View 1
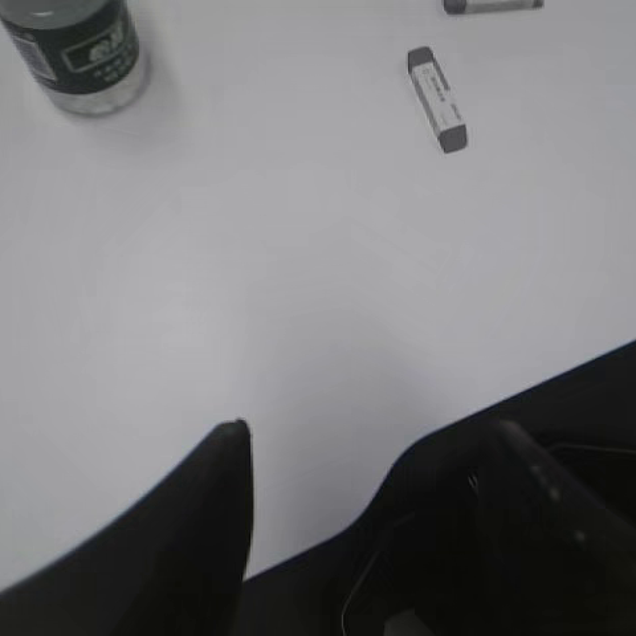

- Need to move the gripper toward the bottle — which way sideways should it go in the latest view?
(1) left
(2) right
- (1)
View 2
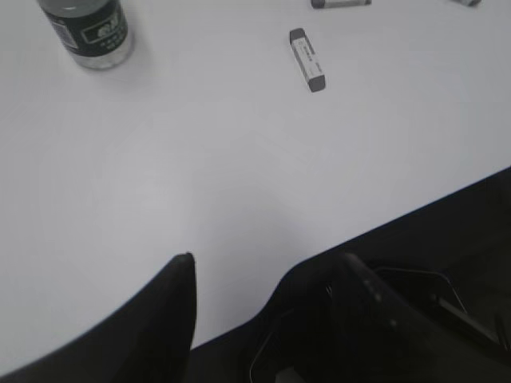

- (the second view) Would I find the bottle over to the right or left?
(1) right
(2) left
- (2)
